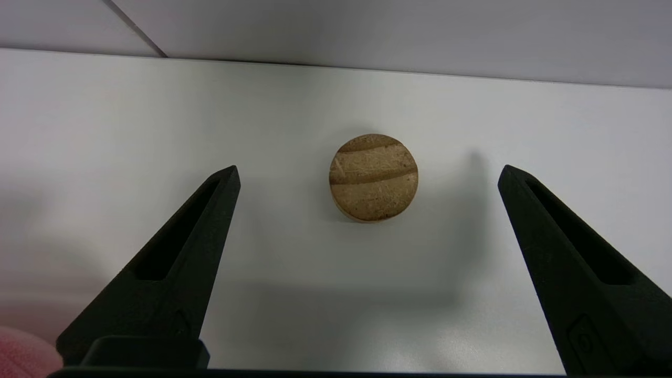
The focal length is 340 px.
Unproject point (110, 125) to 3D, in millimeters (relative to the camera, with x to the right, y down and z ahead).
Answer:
(-103, -30, 152)

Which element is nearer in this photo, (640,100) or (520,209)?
(520,209)

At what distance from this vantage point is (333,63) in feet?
0.493

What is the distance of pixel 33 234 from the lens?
14.8 cm

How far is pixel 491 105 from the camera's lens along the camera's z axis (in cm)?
15.2

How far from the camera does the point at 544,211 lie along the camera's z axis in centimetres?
9.3

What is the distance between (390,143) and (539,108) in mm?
79

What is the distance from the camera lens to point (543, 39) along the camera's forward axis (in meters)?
0.119

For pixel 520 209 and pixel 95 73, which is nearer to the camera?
pixel 520 209

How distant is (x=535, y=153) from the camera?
0.150 m

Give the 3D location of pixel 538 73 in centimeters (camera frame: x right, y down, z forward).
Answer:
(8.6, -5.1, 14.5)

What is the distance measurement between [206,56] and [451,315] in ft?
0.512

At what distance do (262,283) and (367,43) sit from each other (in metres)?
0.107

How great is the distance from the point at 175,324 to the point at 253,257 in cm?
7.4

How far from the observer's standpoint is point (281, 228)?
5.81 inches

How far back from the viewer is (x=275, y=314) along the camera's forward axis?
143 millimetres

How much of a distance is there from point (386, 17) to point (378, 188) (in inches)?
2.27

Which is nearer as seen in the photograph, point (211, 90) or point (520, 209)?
point (520, 209)

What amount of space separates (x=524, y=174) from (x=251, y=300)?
11.5cm

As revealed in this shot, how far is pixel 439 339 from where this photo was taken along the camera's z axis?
14.1 cm

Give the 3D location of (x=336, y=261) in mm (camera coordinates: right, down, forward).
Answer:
(-1, 30, 146)
